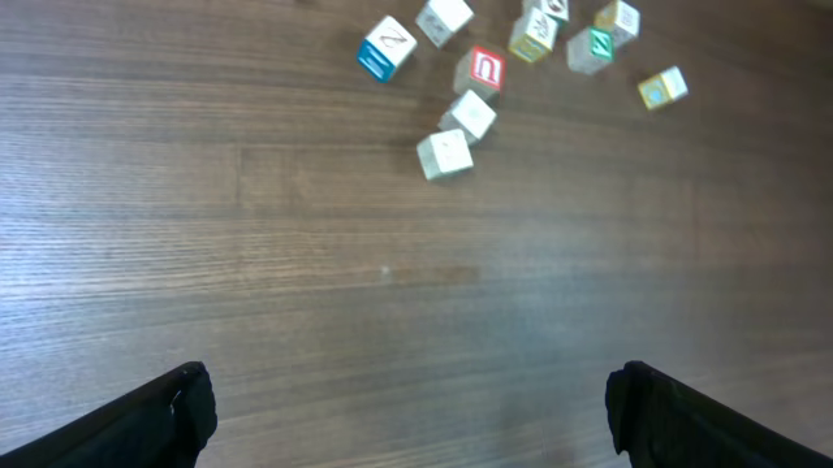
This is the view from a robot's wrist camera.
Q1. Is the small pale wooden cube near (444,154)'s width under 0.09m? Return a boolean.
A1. True

